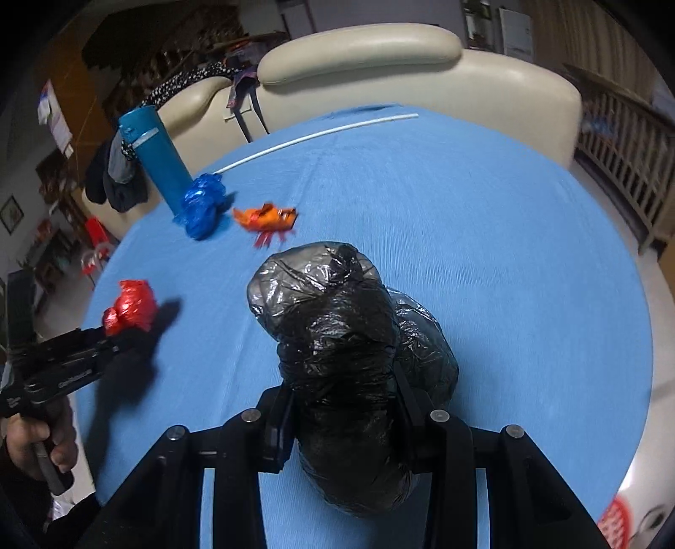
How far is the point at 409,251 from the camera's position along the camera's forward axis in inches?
8.95

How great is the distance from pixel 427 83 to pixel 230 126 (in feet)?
1.89

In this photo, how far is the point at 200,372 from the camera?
196 millimetres

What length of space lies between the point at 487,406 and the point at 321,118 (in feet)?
2.23

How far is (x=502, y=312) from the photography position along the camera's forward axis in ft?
0.57

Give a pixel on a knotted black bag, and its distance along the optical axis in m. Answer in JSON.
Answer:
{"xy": [337, 350], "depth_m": 0.089}

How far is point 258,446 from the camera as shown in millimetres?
66

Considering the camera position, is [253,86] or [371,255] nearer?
[371,255]

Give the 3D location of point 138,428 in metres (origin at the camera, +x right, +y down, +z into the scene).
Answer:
(-0.197, 0.126, 0.170)

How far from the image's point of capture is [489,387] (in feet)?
0.47

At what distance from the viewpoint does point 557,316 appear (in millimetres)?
157

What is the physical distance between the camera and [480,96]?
0.41 meters

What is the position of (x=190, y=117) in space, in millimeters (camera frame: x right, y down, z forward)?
(-495, -592, 588)

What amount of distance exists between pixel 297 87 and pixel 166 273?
0.57m

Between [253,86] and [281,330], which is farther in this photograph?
[253,86]

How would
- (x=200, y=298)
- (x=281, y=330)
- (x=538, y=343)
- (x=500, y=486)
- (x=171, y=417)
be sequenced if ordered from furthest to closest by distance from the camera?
(x=200, y=298) → (x=171, y=417) → (x=538, y=343) → (x=281, y=330) → (x=500, y=486)

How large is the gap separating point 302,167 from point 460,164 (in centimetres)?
24.6

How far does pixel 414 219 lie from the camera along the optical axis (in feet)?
0.83
